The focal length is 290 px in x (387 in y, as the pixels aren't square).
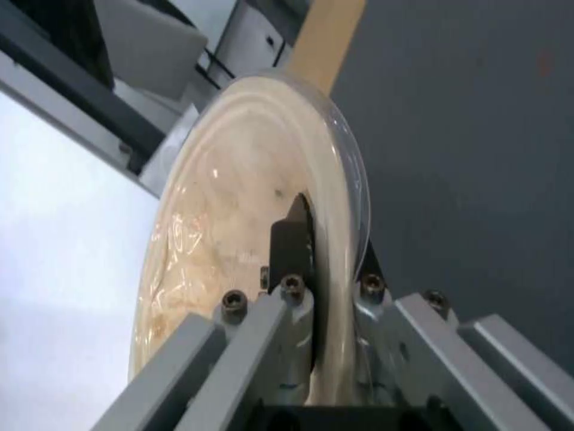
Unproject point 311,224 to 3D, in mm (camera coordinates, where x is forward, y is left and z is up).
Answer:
(128, -11, -3)

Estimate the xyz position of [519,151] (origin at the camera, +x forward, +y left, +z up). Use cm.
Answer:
(18.5, -15.0, 3.1)

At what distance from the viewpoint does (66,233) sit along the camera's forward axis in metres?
0.54

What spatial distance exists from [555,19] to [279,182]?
21.2 centimetres

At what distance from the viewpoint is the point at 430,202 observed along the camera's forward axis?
0.737ft

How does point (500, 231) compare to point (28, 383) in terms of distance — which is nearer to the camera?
point (500, 231)

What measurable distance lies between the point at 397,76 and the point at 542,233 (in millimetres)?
199

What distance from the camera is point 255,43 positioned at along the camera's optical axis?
2776 millimetres

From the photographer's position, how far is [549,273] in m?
0.15

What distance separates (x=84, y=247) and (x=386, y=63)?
57.7 cm

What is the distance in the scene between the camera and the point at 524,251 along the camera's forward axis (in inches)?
6.43

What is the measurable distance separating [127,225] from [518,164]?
61.5 centimetres

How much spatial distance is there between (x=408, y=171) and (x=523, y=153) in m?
0.08

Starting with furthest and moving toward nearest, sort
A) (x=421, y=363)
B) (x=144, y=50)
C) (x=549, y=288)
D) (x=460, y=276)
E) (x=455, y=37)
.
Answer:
(x=144, y=50) > (x=455, y=37) > (x=460, y=276) > (x=549, y=288) > (x=421, y=363)

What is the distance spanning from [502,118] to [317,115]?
15.6cm

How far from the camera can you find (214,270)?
0.18 metres

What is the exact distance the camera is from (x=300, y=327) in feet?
0.31

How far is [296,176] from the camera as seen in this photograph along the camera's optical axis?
14.6 cm

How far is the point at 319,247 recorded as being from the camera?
12.1cm

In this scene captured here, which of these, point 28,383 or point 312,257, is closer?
point 312,257

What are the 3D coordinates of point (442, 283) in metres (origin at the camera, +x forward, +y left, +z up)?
(0.194, -0.105, -0.034)

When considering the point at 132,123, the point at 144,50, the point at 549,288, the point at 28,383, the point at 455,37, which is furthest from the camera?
the point at 144,50

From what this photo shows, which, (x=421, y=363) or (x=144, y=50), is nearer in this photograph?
(x=421, y=363)
